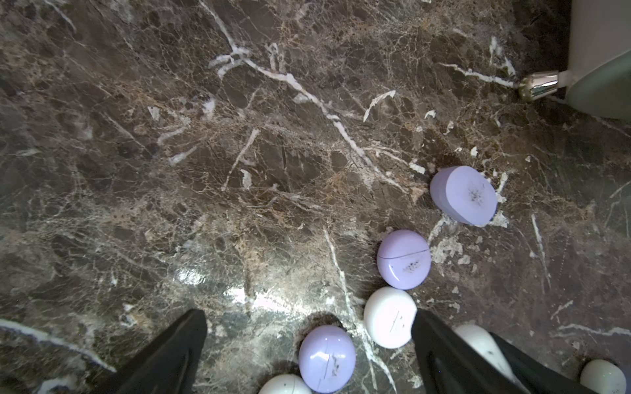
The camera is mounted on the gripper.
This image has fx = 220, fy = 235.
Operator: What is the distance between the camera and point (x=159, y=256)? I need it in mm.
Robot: 172 mm.
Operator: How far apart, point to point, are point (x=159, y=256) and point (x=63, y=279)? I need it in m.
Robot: 0.065 m.
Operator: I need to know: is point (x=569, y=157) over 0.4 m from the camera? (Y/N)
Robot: N.
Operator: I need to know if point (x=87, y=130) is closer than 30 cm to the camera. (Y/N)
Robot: Y.
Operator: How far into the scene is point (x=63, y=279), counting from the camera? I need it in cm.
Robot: 16.0 cm.
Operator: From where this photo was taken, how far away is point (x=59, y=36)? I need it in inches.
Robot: 6.1 in.
